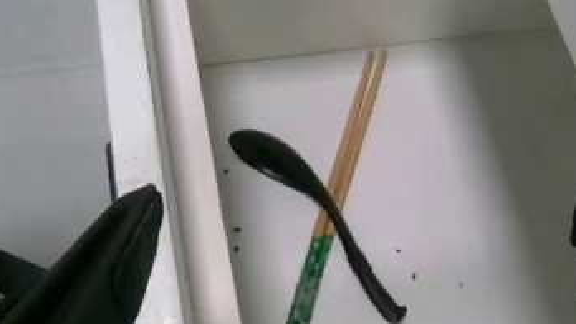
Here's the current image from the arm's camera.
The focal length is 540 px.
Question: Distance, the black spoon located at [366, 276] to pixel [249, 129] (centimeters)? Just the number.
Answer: 14

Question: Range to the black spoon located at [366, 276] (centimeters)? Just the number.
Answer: 35

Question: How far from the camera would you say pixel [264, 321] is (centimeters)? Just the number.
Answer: 35

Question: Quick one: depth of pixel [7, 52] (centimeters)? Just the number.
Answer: 86

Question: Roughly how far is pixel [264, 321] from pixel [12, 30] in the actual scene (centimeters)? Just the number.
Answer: 73

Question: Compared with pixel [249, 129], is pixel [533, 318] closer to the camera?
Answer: yes

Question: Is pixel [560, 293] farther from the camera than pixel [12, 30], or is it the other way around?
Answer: pixel [12, 30]

